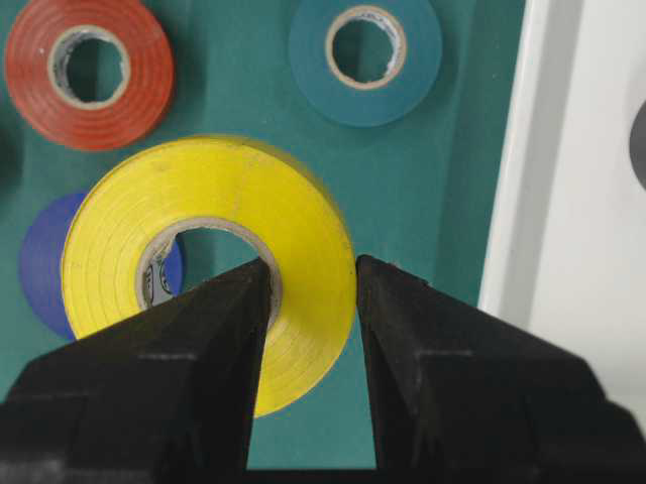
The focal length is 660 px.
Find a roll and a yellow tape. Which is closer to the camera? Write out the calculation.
Roll: pixel (361, 105), depth ≈ 29.6 cm
Yellow tape: pixel (236, 182), depth ≈ 14.2 cm
Depths: 14.2 < 29.6
Answer: yellow tape
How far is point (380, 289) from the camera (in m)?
0.123
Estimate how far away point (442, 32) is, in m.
0.309
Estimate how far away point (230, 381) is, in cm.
11.7
